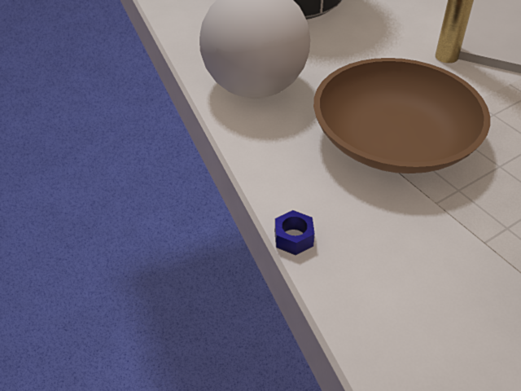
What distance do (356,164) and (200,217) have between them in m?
0.86

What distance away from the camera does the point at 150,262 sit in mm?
1084

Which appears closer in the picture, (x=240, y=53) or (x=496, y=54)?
(x=240, y=53)

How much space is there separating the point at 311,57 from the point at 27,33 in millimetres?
1375

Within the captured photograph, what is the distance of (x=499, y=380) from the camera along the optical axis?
9.13 inches

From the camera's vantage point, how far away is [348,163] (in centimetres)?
31.1

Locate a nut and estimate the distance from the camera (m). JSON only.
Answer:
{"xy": [296, 224], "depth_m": 0.279}

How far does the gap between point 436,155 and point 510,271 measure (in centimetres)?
6.8

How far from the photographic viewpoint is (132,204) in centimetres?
117.7

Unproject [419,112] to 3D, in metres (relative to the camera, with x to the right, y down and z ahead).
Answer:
(0.081, -0.043, 0.332)

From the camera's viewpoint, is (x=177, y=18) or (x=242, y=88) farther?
(x=177, y=18)

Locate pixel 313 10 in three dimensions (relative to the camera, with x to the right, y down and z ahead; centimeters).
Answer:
(3.2, -11.2, 39.5)

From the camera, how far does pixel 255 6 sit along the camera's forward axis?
307 millimetres

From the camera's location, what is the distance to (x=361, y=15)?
1.334 ft

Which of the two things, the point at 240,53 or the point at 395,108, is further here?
the point at 395,108

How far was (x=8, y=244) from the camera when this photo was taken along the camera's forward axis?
3.639 ft

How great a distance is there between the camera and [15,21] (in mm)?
1613

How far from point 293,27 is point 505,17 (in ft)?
0.52
